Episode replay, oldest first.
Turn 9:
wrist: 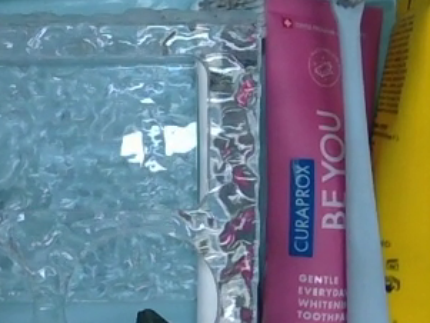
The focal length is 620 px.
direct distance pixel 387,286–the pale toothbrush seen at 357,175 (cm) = 4
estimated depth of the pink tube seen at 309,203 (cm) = 21
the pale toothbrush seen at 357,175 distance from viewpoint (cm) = 21
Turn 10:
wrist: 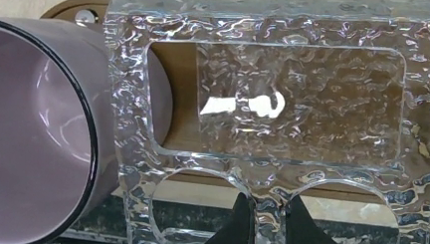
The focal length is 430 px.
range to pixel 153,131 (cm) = 14
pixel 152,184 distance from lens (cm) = 15
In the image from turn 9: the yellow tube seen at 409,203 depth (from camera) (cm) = 21
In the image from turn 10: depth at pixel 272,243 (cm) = 14
